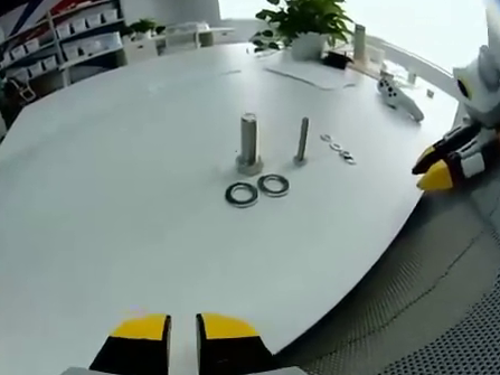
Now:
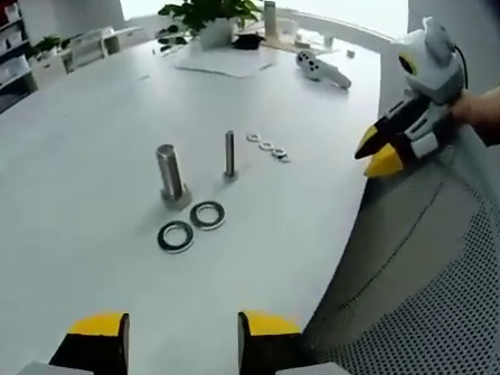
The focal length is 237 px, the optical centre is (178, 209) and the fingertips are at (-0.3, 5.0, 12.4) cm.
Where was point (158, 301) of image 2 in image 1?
[212, 243]
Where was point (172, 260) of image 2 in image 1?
[235, 214]
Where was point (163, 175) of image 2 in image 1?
[243, 138]
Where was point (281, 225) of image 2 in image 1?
[337, 210]
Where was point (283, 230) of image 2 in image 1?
[338, 214]
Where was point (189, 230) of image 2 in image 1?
[254, 192]
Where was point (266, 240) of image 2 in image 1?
[322, 217]
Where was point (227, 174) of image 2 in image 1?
[297, 157]
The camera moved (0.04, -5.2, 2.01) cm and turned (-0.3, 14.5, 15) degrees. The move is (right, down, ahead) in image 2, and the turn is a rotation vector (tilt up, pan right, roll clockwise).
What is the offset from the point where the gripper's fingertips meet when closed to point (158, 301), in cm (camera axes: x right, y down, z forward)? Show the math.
Match in image 1: (212, 243)
Lens distortion: too large to triangulate
Depth ≈ 19.2 cm
Right of the camera ≈ -1.7 cm
Down from the camera ≈ 7.9 cm
From the fingertips = (right, down, depth) - fingertips = (-1.7, 7.9, 19.2) - (-0.3, 5.0, 12.4) = (-1.4, 2.9, 6.8) cm
Between the fingers? no
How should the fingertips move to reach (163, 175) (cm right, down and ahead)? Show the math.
Match in image 1: (243, 138)
Lens distortion: too large to triangulate
Depth ≈ 22.8 cm
Right of the camera = (x - centre x) · depth / focal length = (163 - 178) · 22.8 / 237 = -1.4 cm
Down from the camera = (y - centre y) · depth / focal length = (175 - 209) · 22.8 / 237 = -3.3 cm
From the fingertips = (right, down, depth) - fingertips = (-1.4, -3.3, 22.8) - (-0.3, 5.0, 12.4) = (-1.1, -8.3, 10.4) cm
Between the fingers? no
